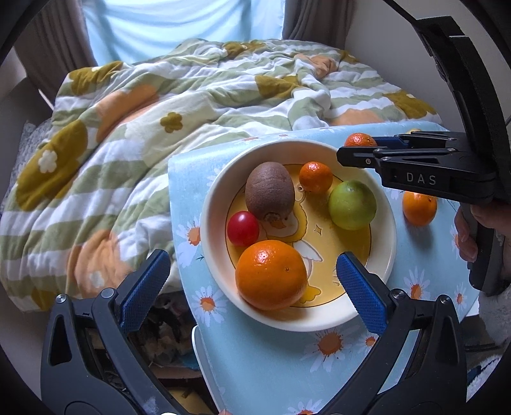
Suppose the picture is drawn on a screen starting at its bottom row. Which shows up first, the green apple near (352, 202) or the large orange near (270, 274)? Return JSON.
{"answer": "the large orange"}
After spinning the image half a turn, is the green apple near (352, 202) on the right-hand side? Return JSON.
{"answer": "no"}
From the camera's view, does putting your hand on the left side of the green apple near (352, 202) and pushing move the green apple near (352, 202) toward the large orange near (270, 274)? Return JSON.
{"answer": "no"}
